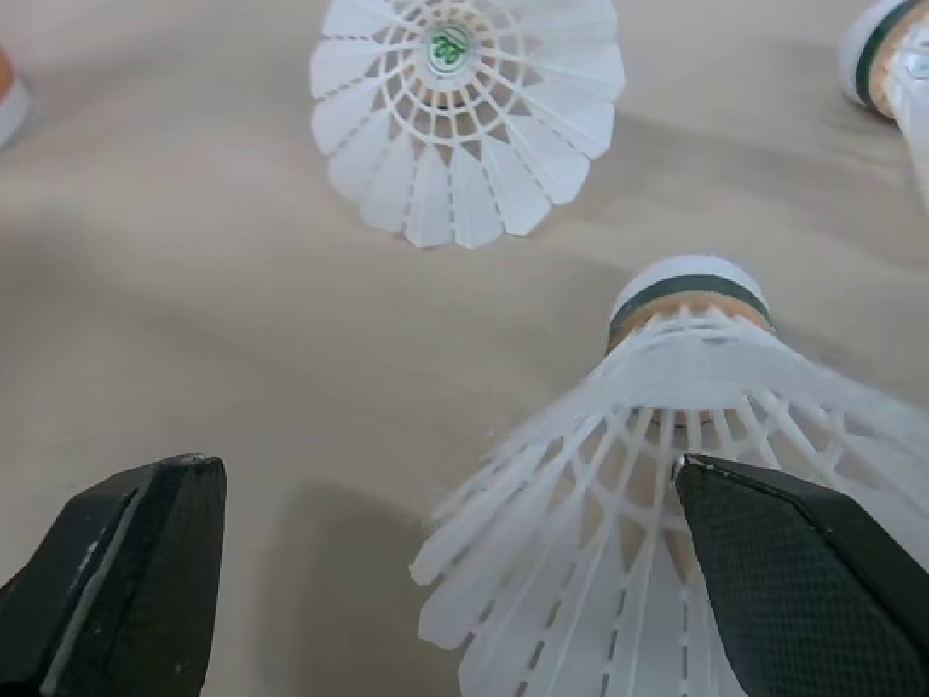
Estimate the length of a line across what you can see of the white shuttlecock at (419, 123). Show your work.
Actual span: about 7.0 cm
Endpoints: (312, 123), (612, 123)
Span in the image = 612 - 312 = 300 px
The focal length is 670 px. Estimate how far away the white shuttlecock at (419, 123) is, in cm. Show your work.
Distance from the camera = focal length * actual span / span in the image = 670 * 7.0 / 300 = 15.6 cm
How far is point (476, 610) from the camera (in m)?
0.100
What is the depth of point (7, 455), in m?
0.124
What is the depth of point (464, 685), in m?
0.094
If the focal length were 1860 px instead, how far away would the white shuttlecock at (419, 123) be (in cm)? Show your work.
Distance from the camera = focal length * actual span / span in the image = 1860 * 7.0 / 300 = 43.4 cm
